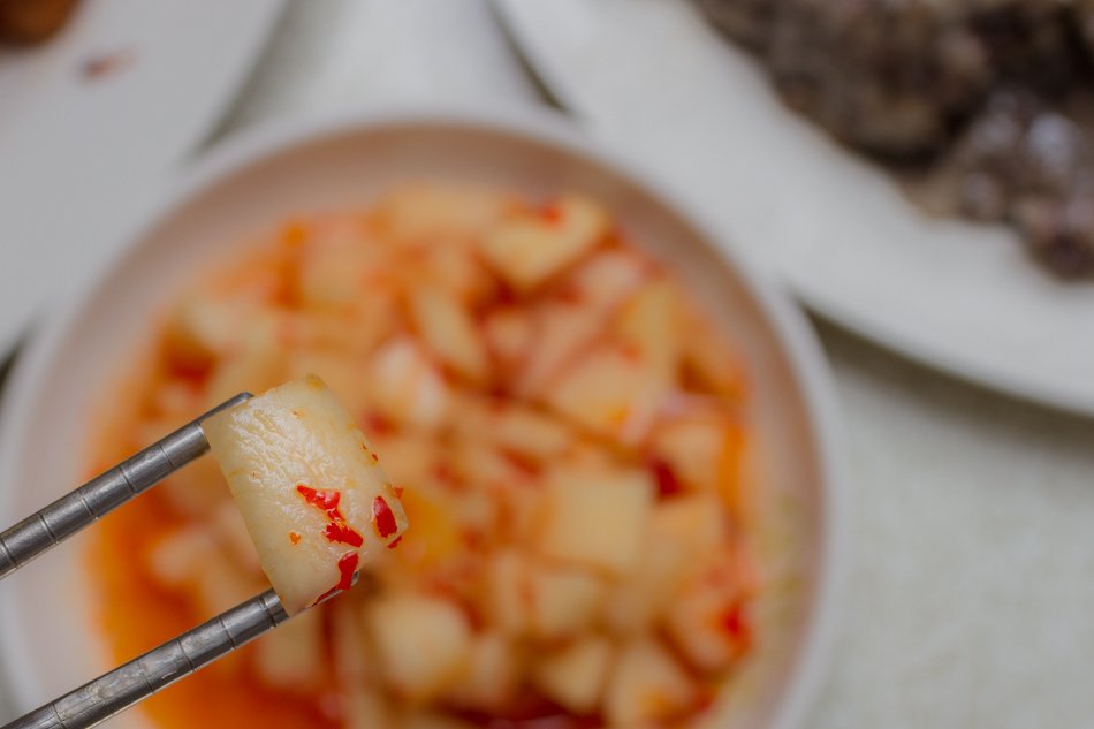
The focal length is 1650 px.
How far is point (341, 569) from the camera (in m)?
0.174
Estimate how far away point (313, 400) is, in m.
0.176
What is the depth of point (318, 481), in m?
0.174
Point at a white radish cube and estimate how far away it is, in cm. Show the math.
Position in the image: (305, 487)
Edges: (266, 393), (347, 586)
Apparent size = sqrt((347 - 266)^2 + (586 - 393)^2) = 209 px
Physical size ≈ 2.2 cm
Depth = focal length * physical size / apparent size = 1650 * 2.2 / 209 = 17.4 cm
